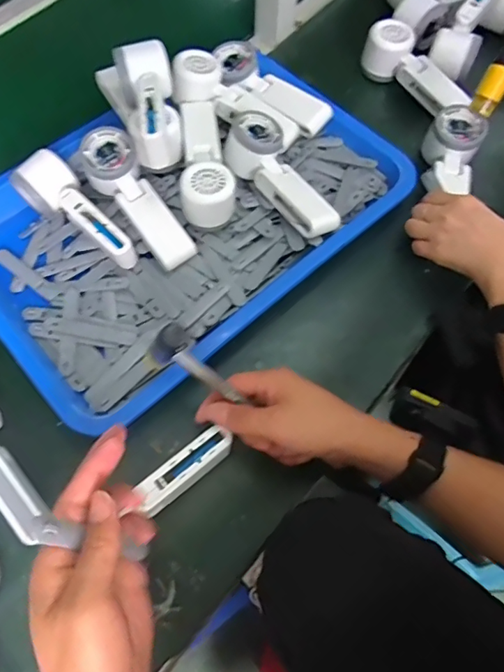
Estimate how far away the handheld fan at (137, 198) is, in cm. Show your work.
Endpoints: (91, 130), (176, 267)
Actual size ≈ 17.7 cm
Size in pixels = √((176 - 91)² + (267 - 130)²) = 161 px
Focal length ≈ 500 px
Depth = focal length × actual size / size in pixels = 500 × 17.7 / 161 = 55.0 cm
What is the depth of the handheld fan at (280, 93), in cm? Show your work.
Endpoints: (216, 47), (321, 130)
Actual size ≈ 16.5 cm
Size in pixels = √((321 - 216)² + (130 - 47)²) = 134 px
Depth = focal length × actual size / size in pixels = 500 × 16.5 / 134 = 61.6 cm
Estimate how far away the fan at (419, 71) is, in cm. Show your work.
Endpoints: (369, 28), (441, 110)
Actual size ≈ 13.9 cm
Size in pixels = √((441 - 369)² + (110 - 28)²) = 109 px
Depth = focal length × actual size / size in pixels = 500 × 13.9 / 109 = 63.8 cm
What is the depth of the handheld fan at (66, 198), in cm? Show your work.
Endpoints: (28, 157), (129, 269)
Actual size ≈ 16.2 cm
Size in pixels = √((129 - 28)² + (269 - 157)²) = 151 px
Depth = focal length × actual size / size in pixels = 500 × 16.2 / 151 = 53.6 cm
